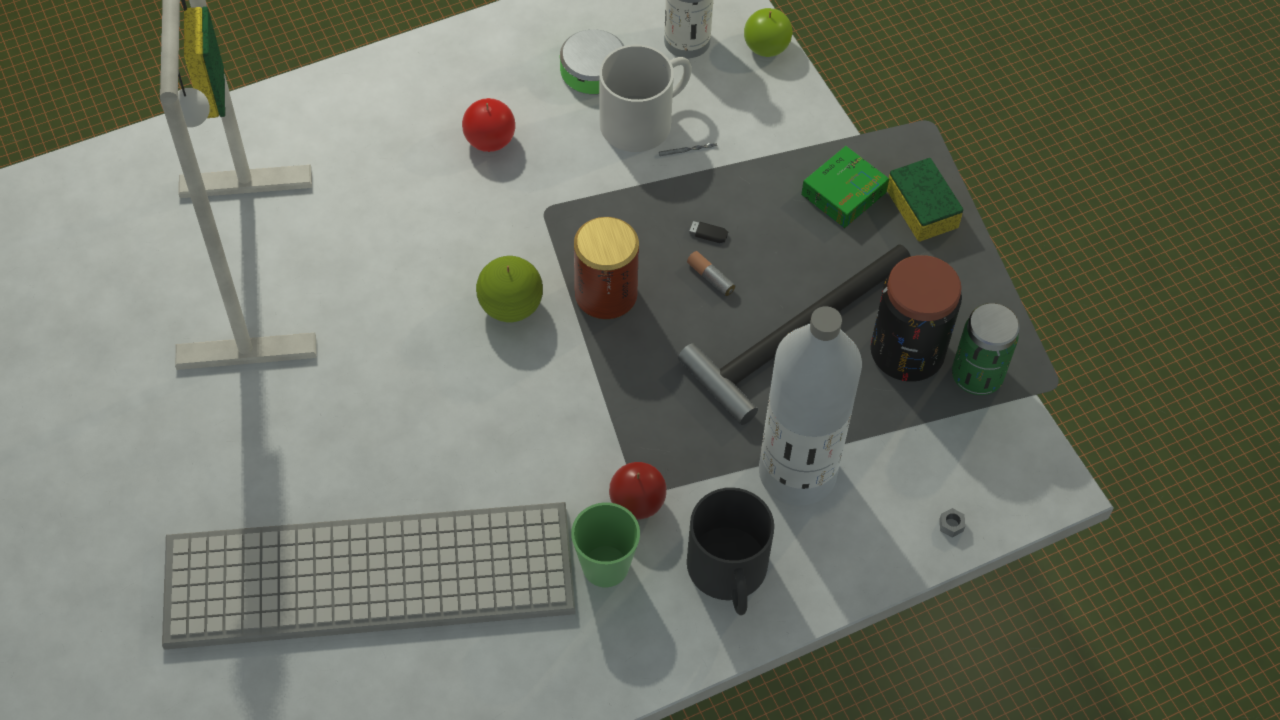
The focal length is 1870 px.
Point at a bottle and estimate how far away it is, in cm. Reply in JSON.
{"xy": [809, 410], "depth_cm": 189.1}
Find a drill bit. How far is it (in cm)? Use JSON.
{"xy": [685, 149], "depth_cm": 232.2}
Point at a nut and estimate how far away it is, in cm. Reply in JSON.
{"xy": [949, 528], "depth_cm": 204.1}
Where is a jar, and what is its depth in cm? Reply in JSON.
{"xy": [916, 318], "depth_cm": 204.4}
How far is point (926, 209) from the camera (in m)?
2.237
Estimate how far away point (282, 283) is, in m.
2.211
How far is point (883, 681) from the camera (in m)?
2.881
